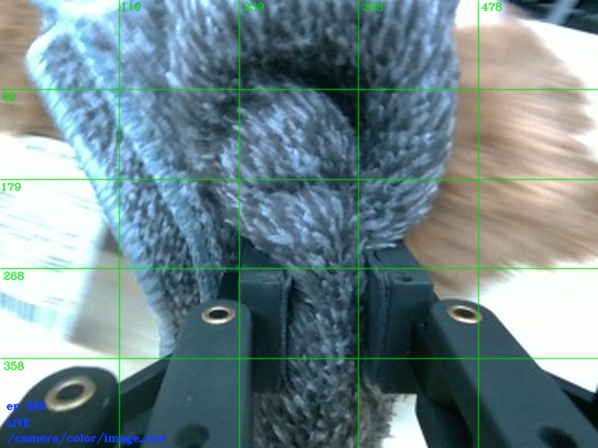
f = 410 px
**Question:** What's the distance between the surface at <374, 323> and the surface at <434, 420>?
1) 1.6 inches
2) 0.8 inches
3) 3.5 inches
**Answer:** 2

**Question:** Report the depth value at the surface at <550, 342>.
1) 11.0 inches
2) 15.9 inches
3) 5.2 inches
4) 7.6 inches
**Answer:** 4

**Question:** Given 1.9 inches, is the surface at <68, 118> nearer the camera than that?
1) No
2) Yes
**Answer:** 1

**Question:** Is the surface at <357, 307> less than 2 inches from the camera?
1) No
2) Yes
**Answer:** 1

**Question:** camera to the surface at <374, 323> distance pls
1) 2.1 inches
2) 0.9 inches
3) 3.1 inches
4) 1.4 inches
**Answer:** 3

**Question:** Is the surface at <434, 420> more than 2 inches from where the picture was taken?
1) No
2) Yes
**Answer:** 2

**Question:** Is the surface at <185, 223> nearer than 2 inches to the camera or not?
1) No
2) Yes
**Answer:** 1

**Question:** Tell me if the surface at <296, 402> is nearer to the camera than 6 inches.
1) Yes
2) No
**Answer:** 1

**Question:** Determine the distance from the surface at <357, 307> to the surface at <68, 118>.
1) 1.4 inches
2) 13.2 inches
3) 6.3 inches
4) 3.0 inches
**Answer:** 4

